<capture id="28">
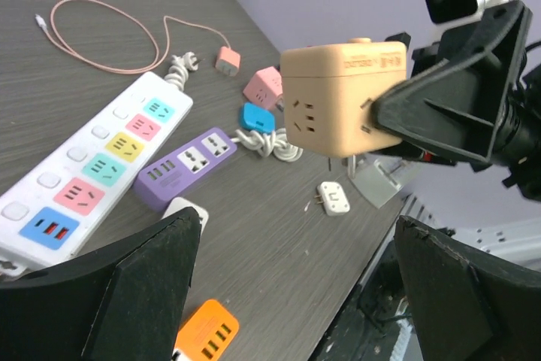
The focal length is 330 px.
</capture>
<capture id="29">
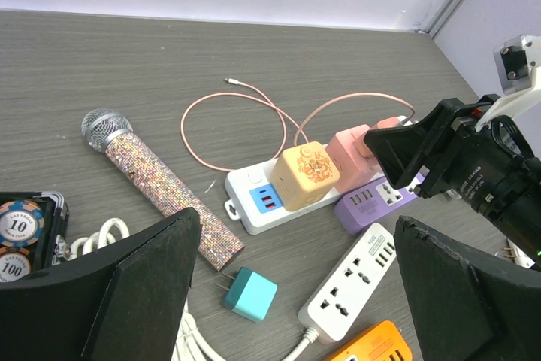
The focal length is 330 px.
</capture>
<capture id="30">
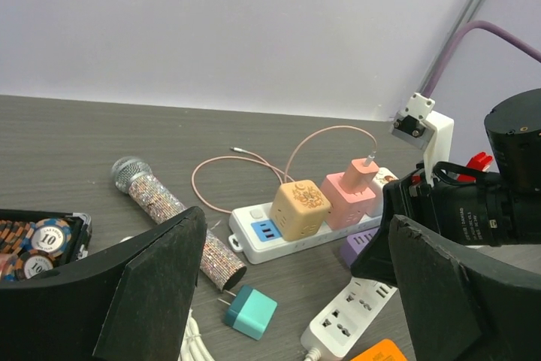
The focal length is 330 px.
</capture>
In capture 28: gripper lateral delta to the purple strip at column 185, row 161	left by 15.5 cm
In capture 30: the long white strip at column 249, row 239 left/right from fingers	left by 6.7 cm
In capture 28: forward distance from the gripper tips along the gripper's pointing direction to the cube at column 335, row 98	5.0 cm
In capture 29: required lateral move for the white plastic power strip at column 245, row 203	left
